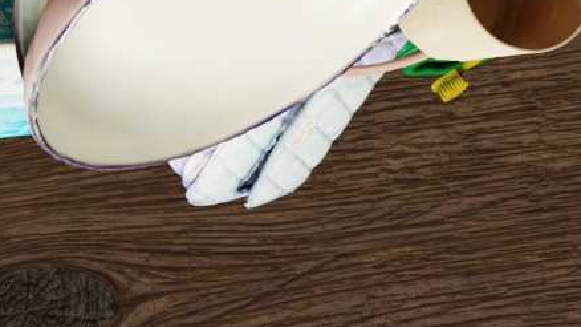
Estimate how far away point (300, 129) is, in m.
0.847
